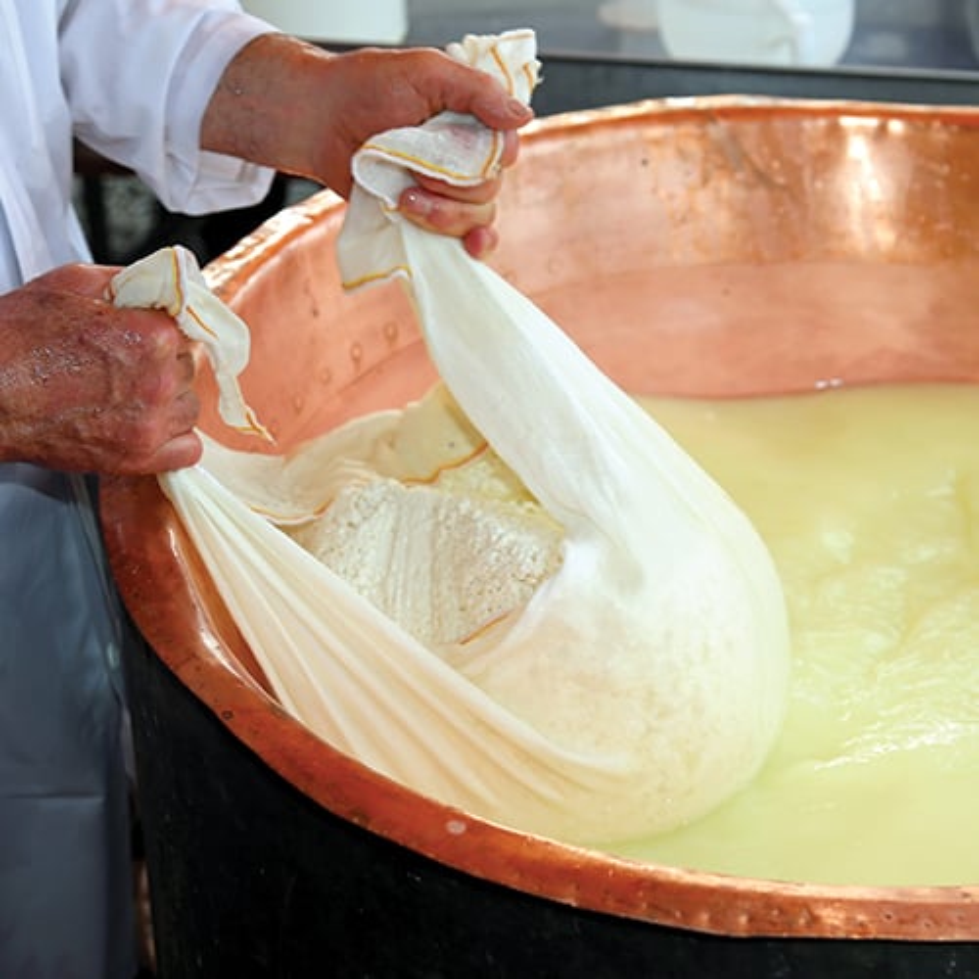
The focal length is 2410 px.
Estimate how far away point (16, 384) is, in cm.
119.4
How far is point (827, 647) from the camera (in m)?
1.483
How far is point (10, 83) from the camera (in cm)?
141.9
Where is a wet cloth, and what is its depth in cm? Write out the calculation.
Position in the image: (590, 631)
Edge pixels: (355, 161), (637, 831)
Size in pixels = √((637 − 355)² + (831 − 161)²) = 727 px
Real size ≈ 39.0 cm
Depth = focal length × real size / size in pixels = 2410 × 39.0 / 727 = 129.3 cm
